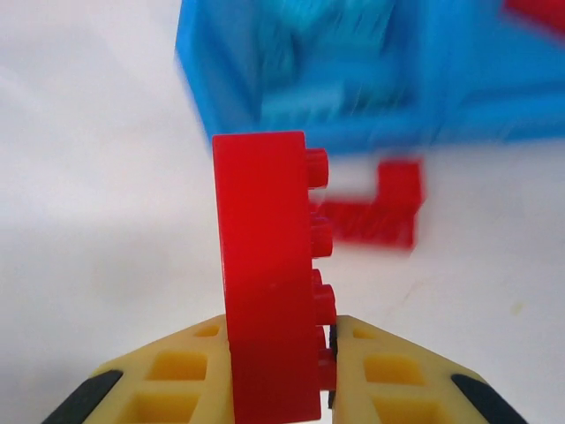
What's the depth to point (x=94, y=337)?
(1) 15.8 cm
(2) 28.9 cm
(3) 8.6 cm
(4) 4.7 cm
(2) 28.9 cm
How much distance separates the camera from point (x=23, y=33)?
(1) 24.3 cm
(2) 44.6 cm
(2) 44.6 cm
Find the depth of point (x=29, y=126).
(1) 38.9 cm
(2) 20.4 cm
(1) 38.9 cm
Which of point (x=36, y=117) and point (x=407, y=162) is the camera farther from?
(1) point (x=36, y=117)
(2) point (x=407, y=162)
(1) point (x=36, y=117)
